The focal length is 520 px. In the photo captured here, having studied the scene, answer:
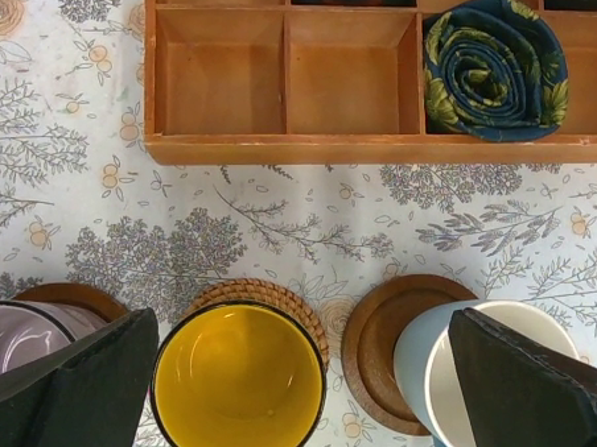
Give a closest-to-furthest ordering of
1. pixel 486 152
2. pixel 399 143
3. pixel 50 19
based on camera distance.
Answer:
pixel 399 143, pixel 486 152, pixel 50 19

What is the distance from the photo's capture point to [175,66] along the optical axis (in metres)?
0.369

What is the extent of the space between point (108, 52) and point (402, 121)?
0.693 ft

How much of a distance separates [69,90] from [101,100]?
0.075 ft

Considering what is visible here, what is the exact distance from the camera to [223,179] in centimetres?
36.4

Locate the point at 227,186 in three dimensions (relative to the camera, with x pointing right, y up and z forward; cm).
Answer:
(-4.9, 2.5, 36.3)

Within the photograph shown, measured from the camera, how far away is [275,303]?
0.345 m

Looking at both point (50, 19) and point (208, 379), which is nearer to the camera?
point (208, 379)

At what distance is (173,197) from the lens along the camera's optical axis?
36.0 centimetres

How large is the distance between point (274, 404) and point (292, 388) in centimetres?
1.9

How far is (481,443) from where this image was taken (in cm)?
12.2

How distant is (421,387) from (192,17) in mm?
264

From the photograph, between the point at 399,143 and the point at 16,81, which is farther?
the point at 16,81

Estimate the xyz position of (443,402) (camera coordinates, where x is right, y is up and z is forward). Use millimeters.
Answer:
(95, -117, 329)

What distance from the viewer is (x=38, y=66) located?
36.7 cm

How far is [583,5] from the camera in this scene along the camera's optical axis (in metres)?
0.345

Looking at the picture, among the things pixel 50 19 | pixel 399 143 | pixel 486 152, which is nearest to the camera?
pixel 399 143

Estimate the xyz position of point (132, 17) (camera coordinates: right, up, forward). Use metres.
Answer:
(-0.117, 0.146, 0.376)

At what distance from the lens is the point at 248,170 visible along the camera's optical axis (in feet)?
1.201

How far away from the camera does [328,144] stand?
1.060 ft

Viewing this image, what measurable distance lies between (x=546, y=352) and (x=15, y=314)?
25.5 centimetres

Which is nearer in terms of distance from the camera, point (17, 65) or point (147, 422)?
point (147, 422)

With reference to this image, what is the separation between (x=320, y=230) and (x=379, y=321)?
0.075m
